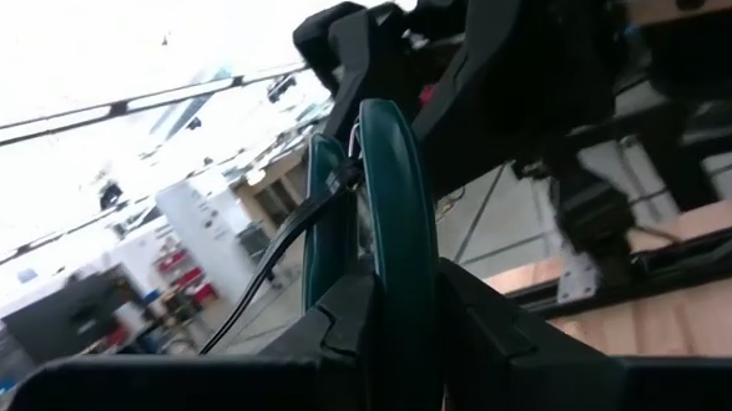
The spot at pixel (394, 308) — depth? 86 mm
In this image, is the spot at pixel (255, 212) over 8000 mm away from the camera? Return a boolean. false
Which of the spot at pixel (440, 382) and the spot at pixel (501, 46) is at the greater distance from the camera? the spot at pixel (501, 46)
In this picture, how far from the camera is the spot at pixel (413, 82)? 175 mm
